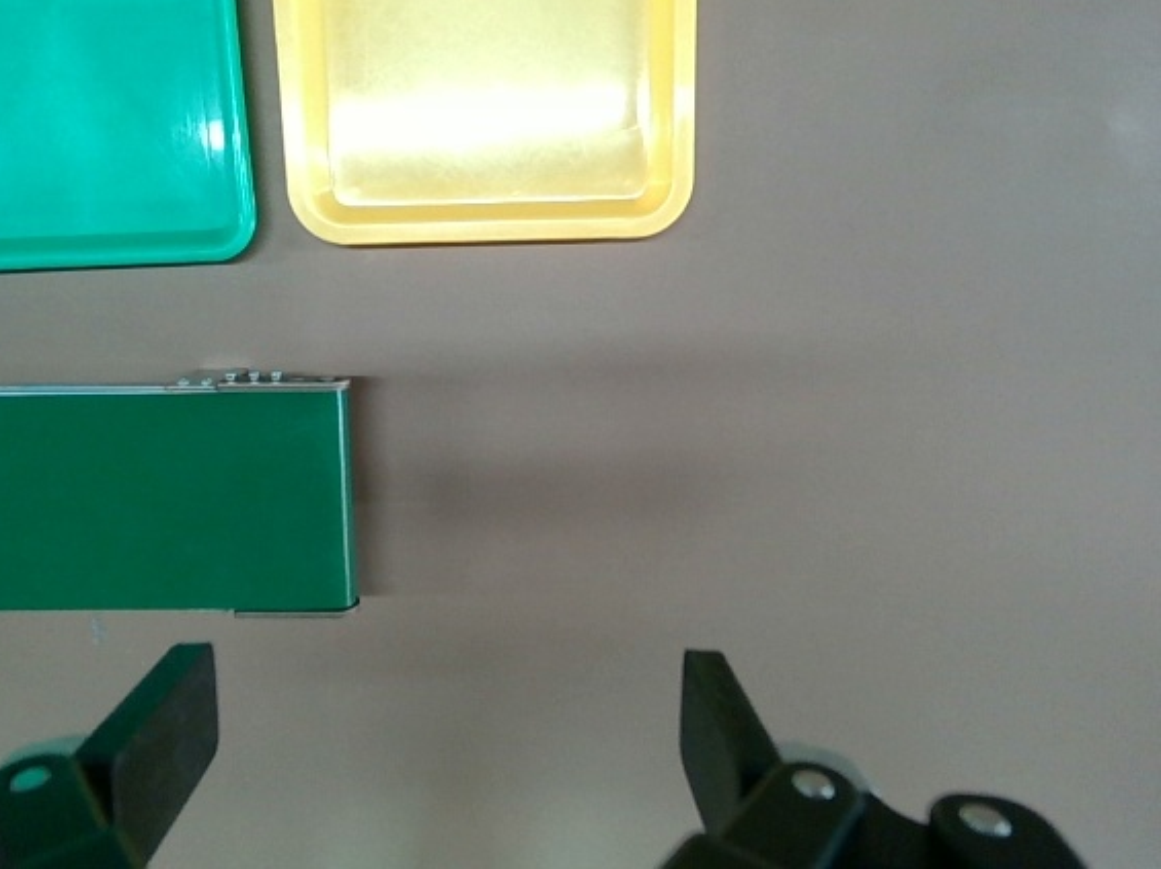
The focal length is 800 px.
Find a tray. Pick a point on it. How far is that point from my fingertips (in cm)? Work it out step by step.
Where the fingertips would meet: pixel (456, 669), depth ≈ 16.4 cm
Tray: pixel (488, 38), depth ≈ 52.3 cm
Ahead = object depth - fingertip depth = 52.3 - 16.4 = 35.9 cm
Right of the fingertips ≈ -0.3 cm
Down from the fingertips ≈ -28.5 cm
Total distance = √(ahead² + right² + down²) = √(35.9² + (-0.3)² + (-28.5)²) = 45.8 cm
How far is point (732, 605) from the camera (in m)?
0.599
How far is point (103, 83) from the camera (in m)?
0.530
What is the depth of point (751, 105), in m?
0.530
